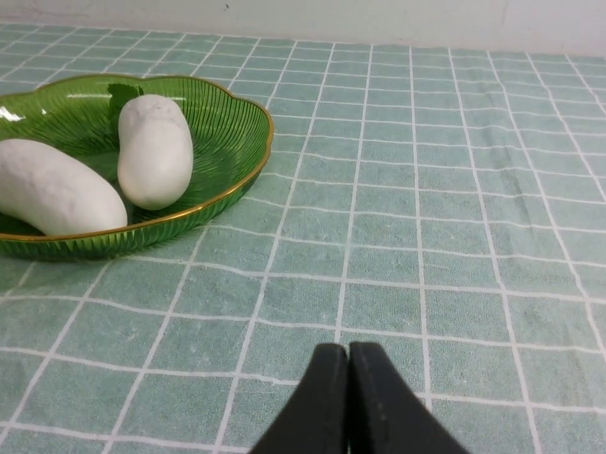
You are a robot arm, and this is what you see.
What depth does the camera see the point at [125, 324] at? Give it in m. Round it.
The distance between the lens and the point at [125, 324] is 0.32 m.
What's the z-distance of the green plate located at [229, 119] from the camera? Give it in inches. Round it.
The estimated depth of the green plate located at [229, 119] from the camera is 19 in.
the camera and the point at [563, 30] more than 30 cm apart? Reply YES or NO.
YES
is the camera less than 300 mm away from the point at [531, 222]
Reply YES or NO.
NO
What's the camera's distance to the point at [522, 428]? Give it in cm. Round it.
In camera coordinates, the point at [522, 428] has a depth of 26 cm.
